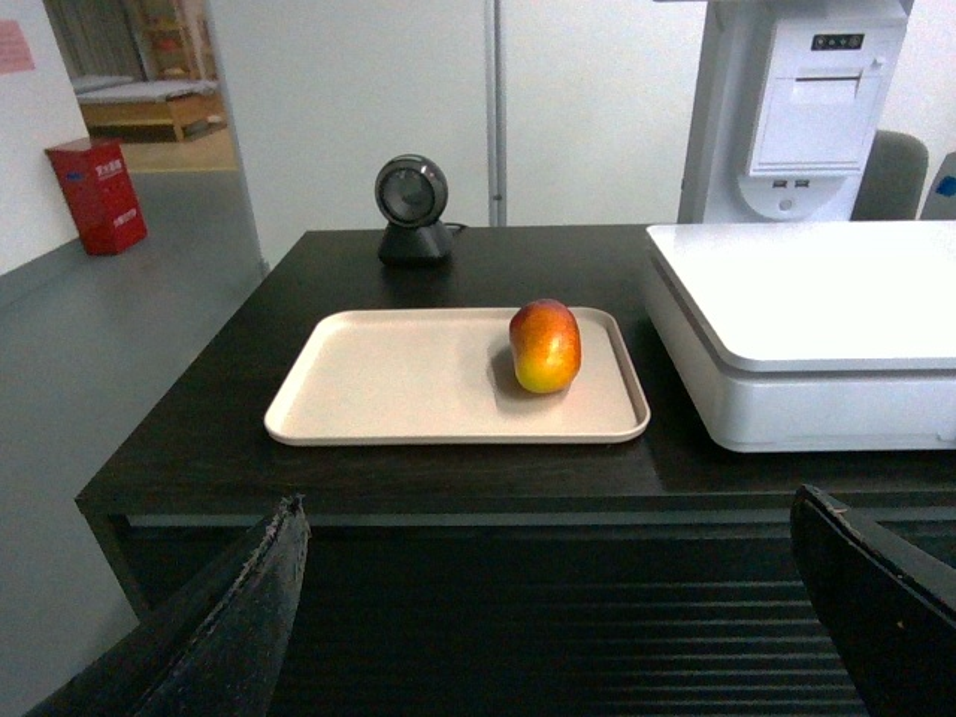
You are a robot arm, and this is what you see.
* **the mango width (m):** 0.06
* **camera range to the mango (m):** 0.48
